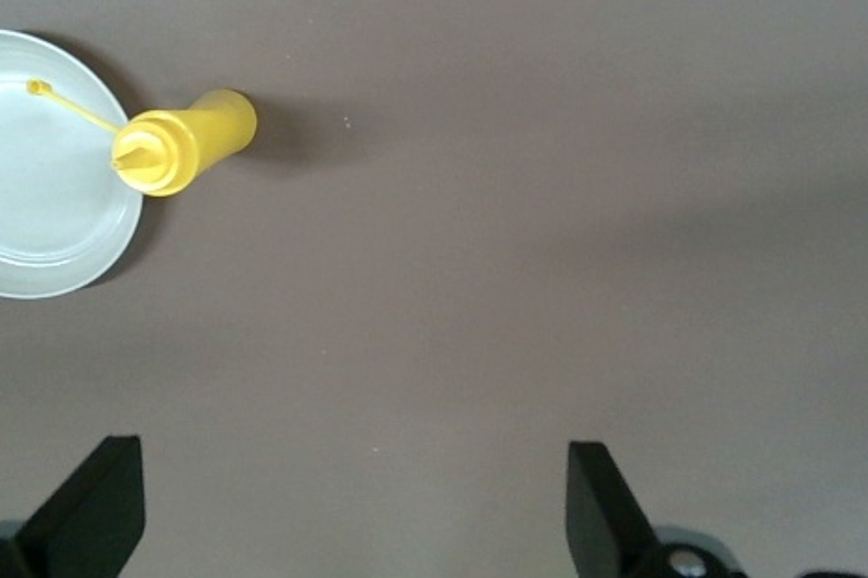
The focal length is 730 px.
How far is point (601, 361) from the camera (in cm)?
57.1
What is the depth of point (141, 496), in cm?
15.4
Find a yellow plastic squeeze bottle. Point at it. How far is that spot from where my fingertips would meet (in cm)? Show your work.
Where the fingertips would meet: at (361, 457), depth ≈ 16.4 cm
Yellow plastic squeeze bottle: at (165, 148), depth ≈ 39.4 cm
Forward = object depth - fingertip depth = 39.4 - 16.4 = 23.0 cm
Right of the fingertips ≈ -12.2 cm
Down from the fingertips ≈ -8.4 cm
Distance = sqrt(forward^2 + right^2 + down^2) = sqrt(23.0^2 + (-12.2)^2 + (-8.4)^2) = 27.4 cm
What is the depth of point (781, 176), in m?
0.53
